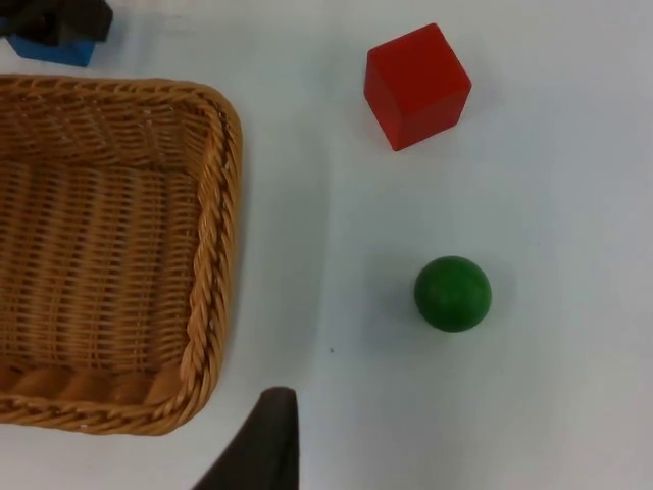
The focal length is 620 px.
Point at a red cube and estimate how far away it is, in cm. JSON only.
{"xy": [417, 85], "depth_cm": 37.6}
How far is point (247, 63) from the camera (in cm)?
43.8
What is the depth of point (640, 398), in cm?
36.5
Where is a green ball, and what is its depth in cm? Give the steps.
Location: (453, 294)
Edge pixels: (413, 294), (491, 294)
Size in pixels = 491 - 413 = 78 px
True size ~ 4.3 cm
Depth = focal length * true size / size in pixels = 620 * 4.3 / 78 = 34.2 cm
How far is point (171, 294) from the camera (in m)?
0.373
